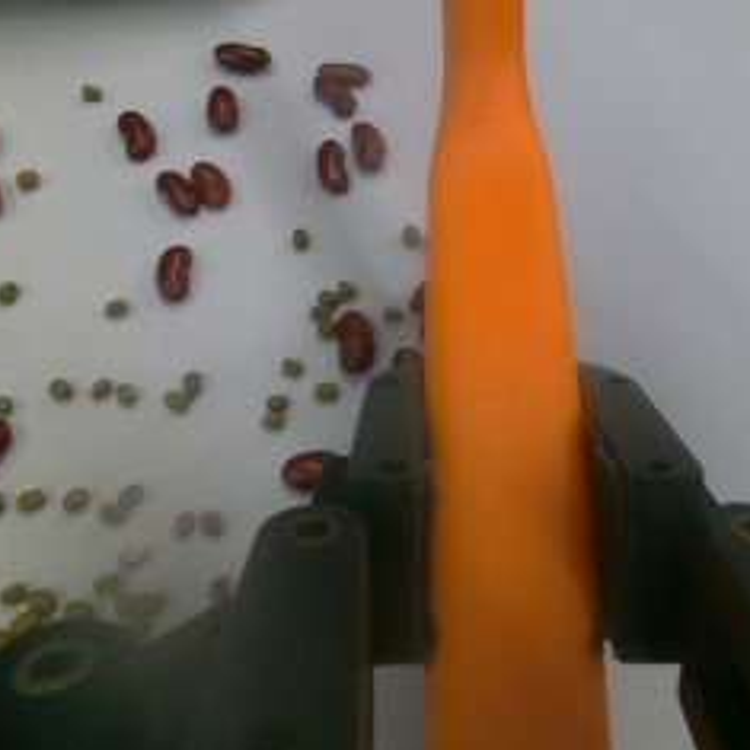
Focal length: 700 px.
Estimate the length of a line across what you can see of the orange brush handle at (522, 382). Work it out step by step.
Actual size: about 1.9 cm
Edge pixels: (426, 383), (576, 382)
Size in pixels = sqrt((576 - 426)^2 + (383 - 382)^2) = 150 px
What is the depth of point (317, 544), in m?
0.068
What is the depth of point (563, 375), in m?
0.088
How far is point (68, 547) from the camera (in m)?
0.138
